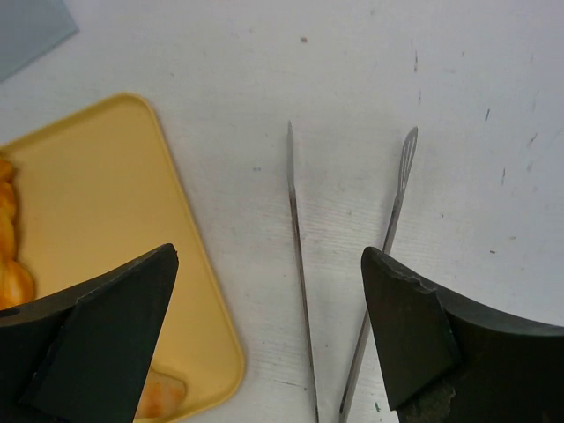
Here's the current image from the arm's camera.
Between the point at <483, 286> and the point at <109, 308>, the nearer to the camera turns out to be the point at <109, 308>.
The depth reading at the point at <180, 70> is 35 centimetres.
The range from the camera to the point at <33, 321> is 7 centimetres.
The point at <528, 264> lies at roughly 30 centimetres from the camera.
